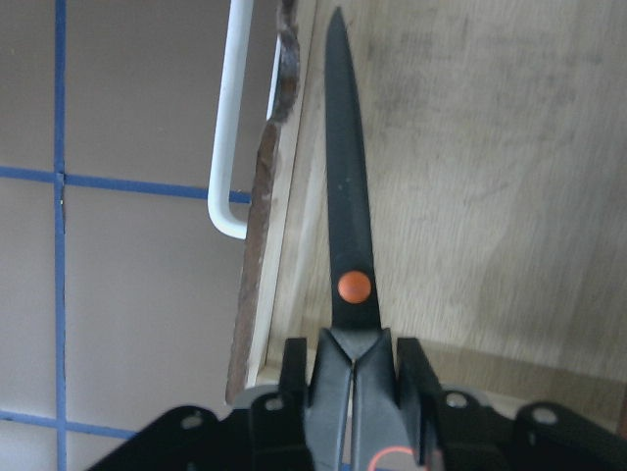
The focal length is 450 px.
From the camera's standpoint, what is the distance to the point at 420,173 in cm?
25.6

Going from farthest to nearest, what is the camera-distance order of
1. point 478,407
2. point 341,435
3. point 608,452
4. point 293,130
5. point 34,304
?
1. point 34,304
2. point 293,130
3. point 341,435
4. point 478,407
5. point 608,452

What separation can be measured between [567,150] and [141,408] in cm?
41.1

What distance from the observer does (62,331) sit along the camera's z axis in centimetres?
42.8

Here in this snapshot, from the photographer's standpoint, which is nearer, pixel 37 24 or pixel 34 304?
pixel 37 24

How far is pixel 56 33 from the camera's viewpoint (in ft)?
1.310

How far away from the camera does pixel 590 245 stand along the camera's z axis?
0.252m

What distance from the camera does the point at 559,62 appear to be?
0.794 ft

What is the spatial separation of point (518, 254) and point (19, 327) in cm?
44.4

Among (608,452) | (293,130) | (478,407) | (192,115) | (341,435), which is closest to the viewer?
(608,452)

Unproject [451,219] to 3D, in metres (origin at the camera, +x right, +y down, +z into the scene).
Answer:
(0.075, -0.009, 0.257)

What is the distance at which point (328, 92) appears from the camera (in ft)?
0.531

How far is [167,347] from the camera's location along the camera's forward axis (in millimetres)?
418

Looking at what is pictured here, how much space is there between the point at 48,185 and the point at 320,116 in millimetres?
306

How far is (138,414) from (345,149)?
0.382 m

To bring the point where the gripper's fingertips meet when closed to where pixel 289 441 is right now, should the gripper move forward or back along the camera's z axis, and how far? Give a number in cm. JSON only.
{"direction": "back", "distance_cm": 6.7}

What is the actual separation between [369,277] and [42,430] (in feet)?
1.467

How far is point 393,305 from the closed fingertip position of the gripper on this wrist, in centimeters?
11.2

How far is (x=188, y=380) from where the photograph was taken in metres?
0.419

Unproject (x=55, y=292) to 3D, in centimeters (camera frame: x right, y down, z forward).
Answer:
(-24.6, 5.5, 42.5)

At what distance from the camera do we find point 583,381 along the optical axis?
262mm

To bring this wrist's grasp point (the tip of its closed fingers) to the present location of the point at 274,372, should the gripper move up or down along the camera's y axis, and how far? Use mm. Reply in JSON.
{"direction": "down", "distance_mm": 22}

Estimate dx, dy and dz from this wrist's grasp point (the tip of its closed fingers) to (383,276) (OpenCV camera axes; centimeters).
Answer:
(2.7, -3.4, 10.4)

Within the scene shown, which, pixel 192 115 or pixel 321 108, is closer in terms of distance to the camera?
pixel 321 108

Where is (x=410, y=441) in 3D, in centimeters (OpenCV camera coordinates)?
(2.8, 6.2, 13.6)

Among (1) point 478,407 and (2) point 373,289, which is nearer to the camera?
(1) point 478,407

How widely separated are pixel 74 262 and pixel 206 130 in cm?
17.4
